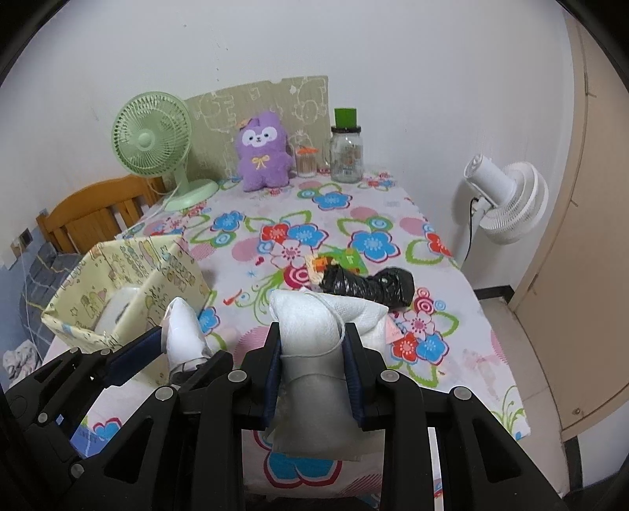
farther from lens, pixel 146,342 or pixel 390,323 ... pixel 390,323
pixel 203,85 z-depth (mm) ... 486
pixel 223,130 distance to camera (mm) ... 588
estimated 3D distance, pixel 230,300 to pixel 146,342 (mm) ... 184
